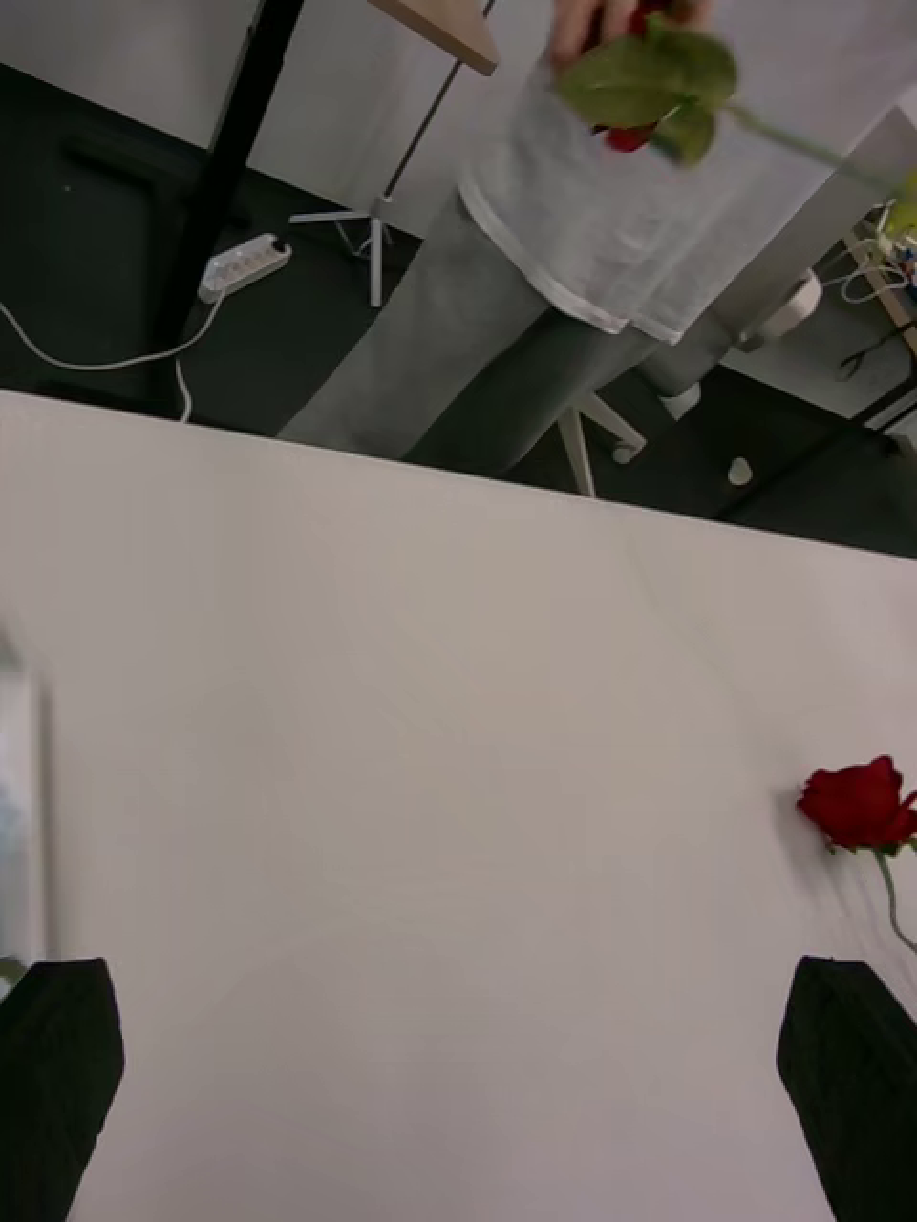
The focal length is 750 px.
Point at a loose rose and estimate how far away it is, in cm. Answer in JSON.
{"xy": [862, 806], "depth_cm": 56.5}
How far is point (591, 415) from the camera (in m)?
2.00
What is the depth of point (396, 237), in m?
2.02
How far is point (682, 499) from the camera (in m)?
2.25
